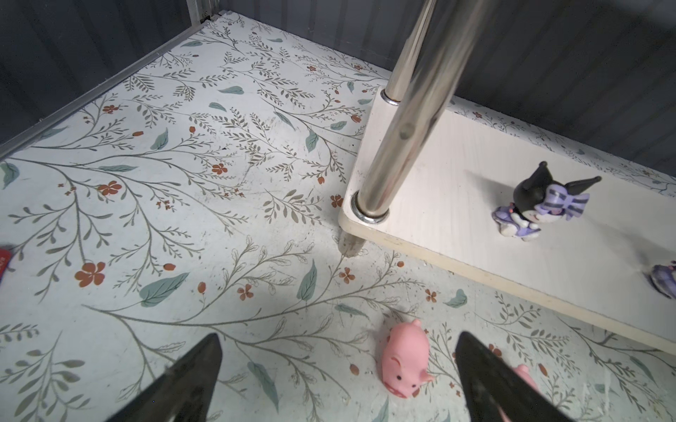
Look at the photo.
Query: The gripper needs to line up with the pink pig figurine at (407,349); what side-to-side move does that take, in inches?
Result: Taken left-right from the claw, the pink pig figurine at (407,349) is located 2.0 in to the right.
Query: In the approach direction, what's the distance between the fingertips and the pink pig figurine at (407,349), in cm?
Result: In the gripper's forward direction, the gap from the tips to the pink pig figurine at (407,349) measures 5.0 cm.
